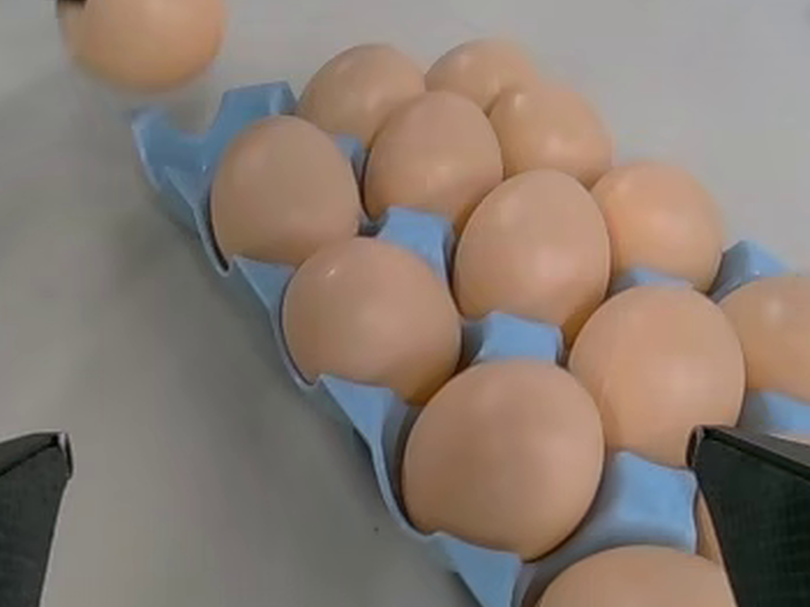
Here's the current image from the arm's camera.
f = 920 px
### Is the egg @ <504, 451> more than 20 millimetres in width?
yes

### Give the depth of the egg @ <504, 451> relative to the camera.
0.185 metres

